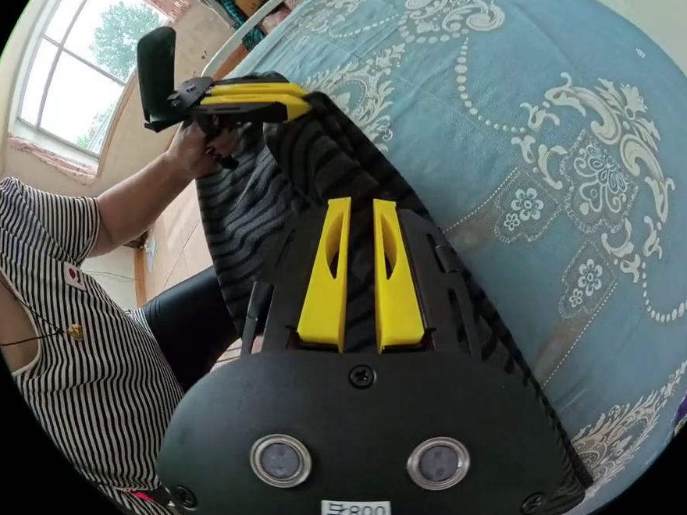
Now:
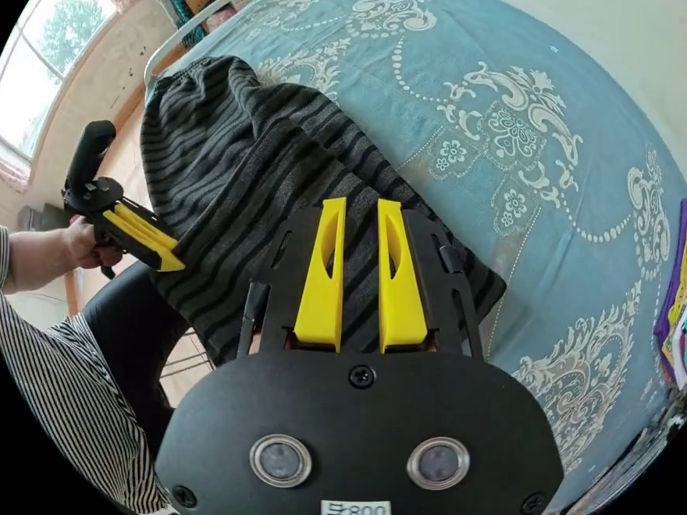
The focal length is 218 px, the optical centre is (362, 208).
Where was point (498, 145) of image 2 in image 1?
[583, 196]
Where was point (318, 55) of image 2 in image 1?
[369, 68]
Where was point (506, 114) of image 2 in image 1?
[595, 150]
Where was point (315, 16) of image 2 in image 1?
[364, 18]
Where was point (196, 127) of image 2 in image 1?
[245, 153]
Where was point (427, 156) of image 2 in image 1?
[494, 210]
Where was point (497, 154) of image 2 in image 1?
[581, 210]
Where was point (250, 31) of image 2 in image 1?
[299, 39]
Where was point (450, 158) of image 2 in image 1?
[523, 214]
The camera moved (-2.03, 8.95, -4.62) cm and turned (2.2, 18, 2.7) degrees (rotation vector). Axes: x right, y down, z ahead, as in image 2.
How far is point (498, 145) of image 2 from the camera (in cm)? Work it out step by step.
Match in image 1: (583, 196)
Lens distortion: too large to triangulate
Depth: about 32.1 cm
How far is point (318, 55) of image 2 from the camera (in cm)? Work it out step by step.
Match in image 1: (369, 68)
Lens distortion: too large to triangulate
Depth: about 44.2 cm
